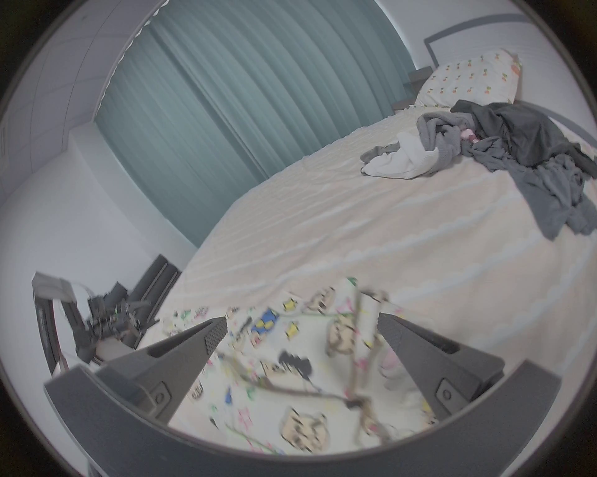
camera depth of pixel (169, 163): 142 centimetres.
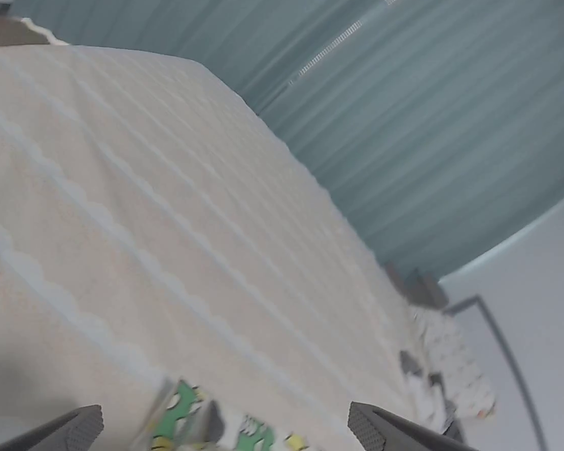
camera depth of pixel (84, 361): 11 centimetres.
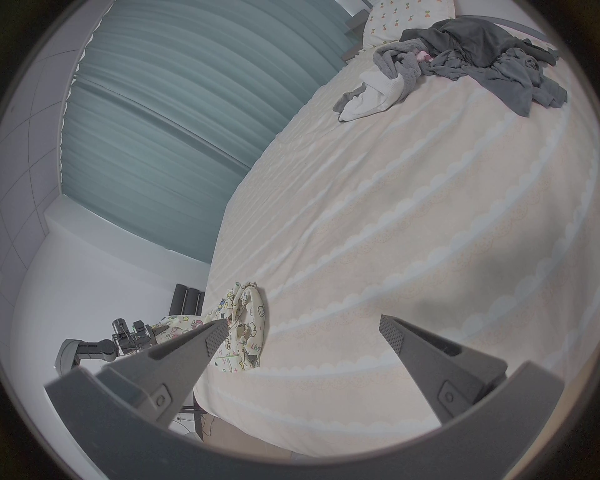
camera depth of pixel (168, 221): 166 centimetres.
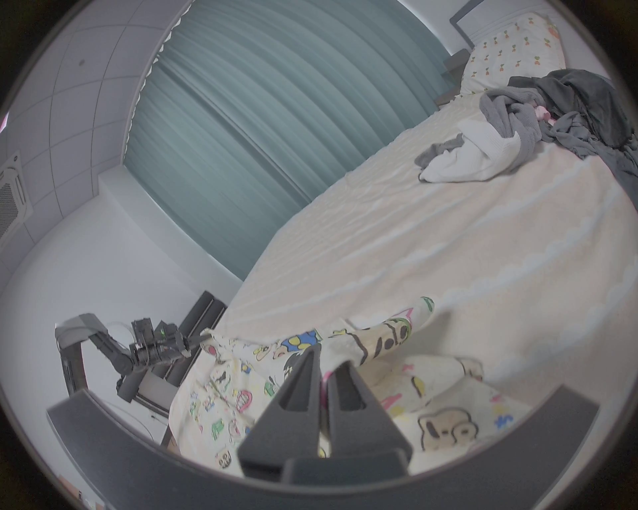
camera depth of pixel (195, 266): 200 centimetres.
